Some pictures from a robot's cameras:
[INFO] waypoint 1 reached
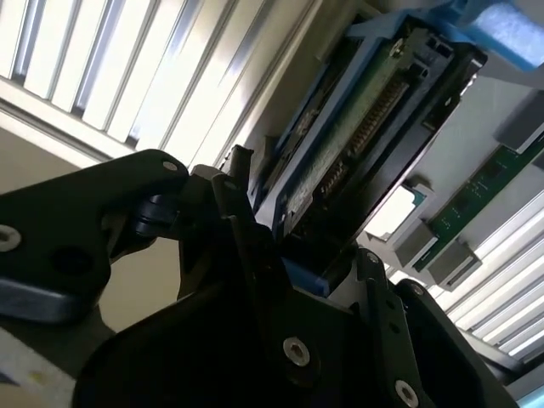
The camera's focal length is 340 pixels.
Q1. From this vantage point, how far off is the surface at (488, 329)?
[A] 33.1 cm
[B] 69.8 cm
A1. A

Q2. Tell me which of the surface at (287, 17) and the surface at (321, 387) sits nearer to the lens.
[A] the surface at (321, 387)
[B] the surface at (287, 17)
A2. A

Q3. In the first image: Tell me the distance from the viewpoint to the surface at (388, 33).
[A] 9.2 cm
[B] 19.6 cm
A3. A

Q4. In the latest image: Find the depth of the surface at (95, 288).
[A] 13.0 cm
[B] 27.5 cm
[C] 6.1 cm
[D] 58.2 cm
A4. C

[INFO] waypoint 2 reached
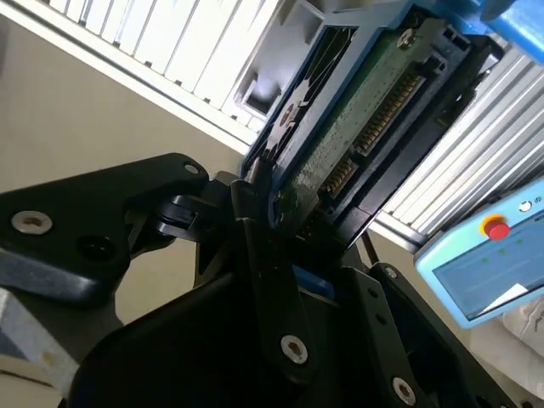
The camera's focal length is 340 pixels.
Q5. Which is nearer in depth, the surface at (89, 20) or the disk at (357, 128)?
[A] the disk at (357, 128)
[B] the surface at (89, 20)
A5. A

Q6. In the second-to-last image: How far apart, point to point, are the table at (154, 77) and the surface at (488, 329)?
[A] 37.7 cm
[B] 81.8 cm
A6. A

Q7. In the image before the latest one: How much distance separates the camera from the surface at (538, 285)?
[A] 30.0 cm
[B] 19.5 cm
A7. A

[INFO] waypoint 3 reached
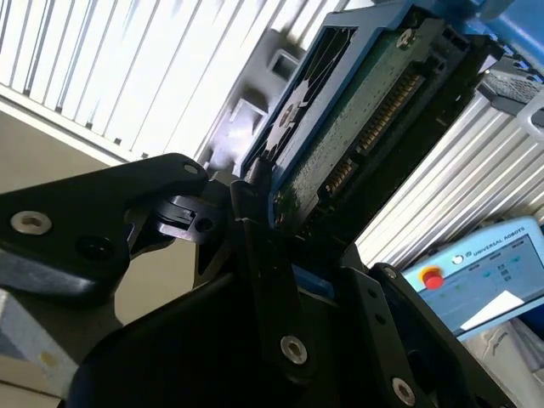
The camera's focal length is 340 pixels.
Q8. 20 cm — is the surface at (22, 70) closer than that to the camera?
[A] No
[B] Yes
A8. A

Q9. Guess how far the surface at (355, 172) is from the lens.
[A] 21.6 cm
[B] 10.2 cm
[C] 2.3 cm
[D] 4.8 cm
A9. B

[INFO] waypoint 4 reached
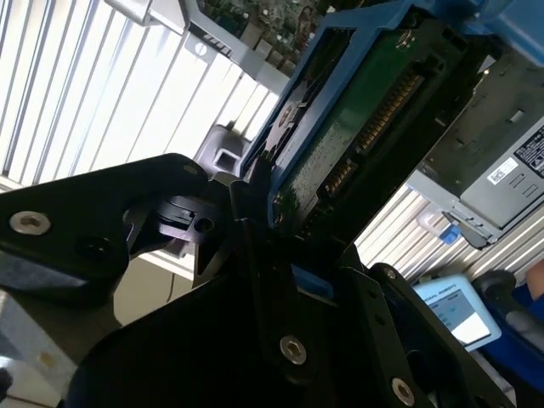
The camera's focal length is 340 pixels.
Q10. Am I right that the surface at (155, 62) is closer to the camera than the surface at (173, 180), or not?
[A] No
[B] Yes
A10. A

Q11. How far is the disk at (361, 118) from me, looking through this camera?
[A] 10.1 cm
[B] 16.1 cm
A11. A

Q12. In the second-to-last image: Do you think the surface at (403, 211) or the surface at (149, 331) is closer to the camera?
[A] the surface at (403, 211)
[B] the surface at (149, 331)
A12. B

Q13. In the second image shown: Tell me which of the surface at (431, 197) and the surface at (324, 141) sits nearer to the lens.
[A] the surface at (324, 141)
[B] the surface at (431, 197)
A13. A

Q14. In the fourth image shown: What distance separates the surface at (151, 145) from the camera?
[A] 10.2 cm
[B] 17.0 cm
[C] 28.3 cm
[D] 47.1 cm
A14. D

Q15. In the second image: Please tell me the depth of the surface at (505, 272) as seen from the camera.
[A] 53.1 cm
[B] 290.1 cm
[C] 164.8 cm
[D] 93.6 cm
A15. A

